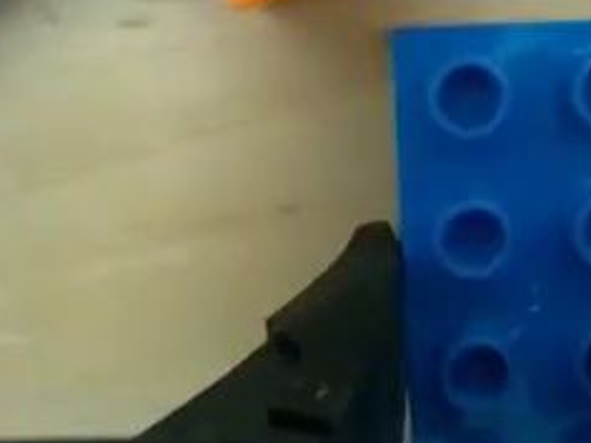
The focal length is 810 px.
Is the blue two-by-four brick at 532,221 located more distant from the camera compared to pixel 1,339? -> no
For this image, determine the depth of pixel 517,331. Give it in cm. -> 9.4
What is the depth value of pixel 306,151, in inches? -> 4.4
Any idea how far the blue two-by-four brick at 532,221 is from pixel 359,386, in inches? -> 1.4
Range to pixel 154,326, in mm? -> 119
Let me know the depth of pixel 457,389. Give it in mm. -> 95
